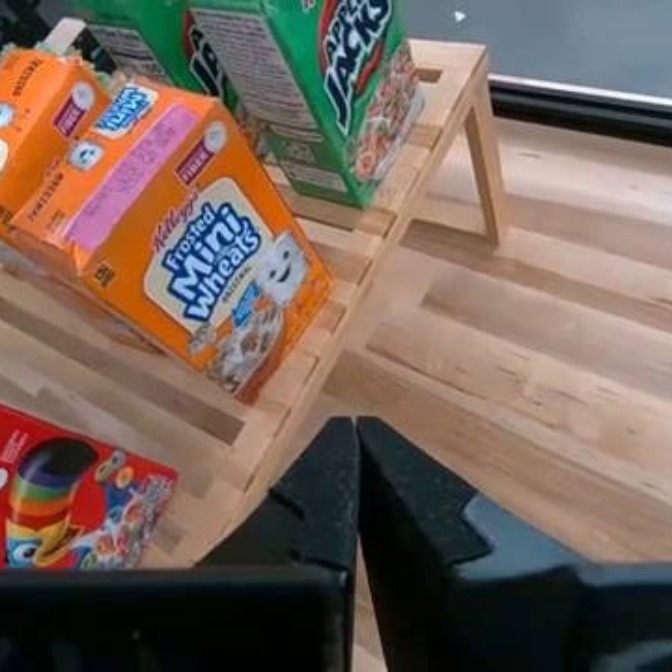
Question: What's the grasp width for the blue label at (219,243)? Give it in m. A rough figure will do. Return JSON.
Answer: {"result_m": 0.04}

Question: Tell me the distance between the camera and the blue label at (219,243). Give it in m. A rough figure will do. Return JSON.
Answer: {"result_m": 0.22}

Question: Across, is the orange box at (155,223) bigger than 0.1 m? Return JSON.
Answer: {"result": false}

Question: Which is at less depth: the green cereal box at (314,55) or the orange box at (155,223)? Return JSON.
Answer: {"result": "orange box"}

